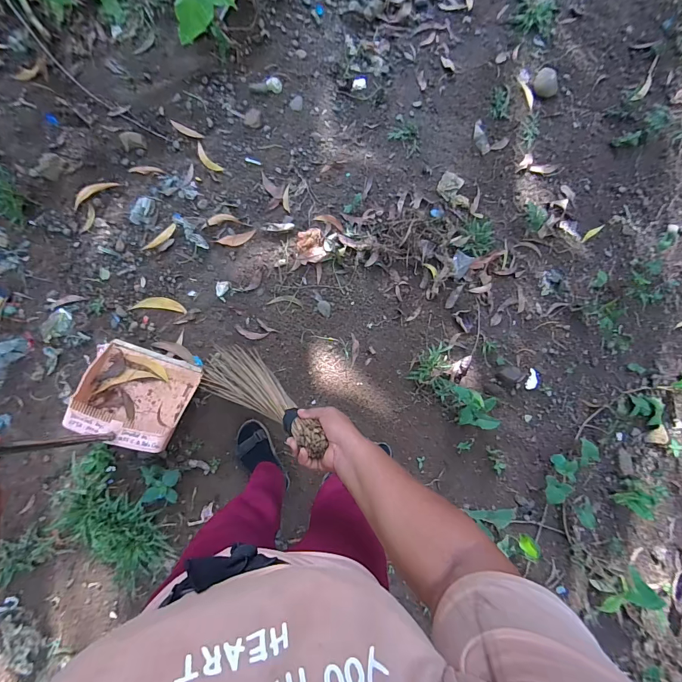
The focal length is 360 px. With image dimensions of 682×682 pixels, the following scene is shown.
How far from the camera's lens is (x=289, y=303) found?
1.201 m

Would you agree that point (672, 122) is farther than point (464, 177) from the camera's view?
Yes

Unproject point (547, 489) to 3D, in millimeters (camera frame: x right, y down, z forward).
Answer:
(699, 501, 1210)

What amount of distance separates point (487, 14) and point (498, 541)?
1910 millimetres

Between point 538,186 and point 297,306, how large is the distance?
1017 mm

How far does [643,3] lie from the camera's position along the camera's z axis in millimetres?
1442

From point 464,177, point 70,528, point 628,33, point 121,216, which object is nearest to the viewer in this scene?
point 70,528

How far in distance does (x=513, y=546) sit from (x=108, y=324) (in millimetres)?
1452

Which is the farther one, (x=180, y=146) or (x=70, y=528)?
(x=180, y=146)

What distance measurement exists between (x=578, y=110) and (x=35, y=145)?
1.904 metres

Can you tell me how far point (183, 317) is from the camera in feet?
3.852

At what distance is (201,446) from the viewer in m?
1.117

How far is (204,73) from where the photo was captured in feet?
3.990

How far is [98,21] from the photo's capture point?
44.24 inches

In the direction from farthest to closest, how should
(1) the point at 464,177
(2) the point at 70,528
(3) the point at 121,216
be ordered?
1. (1) the point at 464,177
2. (3) the point at 121,216
3. (2) the point at 70,528

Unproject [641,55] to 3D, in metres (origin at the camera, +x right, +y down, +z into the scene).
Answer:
(1.206, -1.145, 1.444)

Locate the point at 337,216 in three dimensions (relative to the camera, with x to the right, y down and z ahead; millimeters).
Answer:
(-11, -425, 1236)

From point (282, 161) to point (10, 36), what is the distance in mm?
846

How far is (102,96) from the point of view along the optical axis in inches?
44.87

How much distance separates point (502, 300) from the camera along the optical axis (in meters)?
1.292

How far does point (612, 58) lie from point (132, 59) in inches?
69.97

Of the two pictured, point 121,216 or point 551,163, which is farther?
point 551,163

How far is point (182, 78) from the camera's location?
1.201 metres
